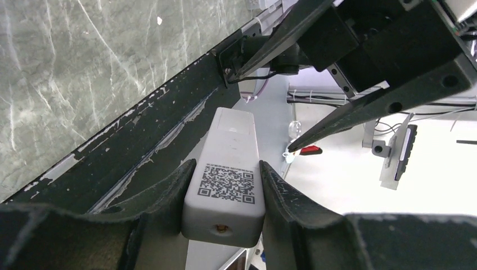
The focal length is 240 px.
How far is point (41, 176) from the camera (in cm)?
21.6
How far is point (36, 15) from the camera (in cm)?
20.0
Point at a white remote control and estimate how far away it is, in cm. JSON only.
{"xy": [224, 202], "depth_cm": 8.3}
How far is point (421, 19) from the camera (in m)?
0.154
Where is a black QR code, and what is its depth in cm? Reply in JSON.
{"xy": [227, 182], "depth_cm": 10.4}
